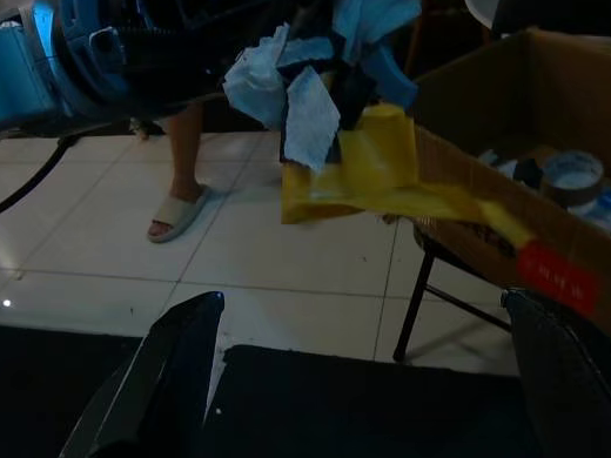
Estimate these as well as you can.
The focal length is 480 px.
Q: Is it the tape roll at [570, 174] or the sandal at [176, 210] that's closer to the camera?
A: tape roll
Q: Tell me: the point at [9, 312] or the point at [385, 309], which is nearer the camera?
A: point at [385, 309]
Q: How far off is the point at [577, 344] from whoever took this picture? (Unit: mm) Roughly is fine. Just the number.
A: 77
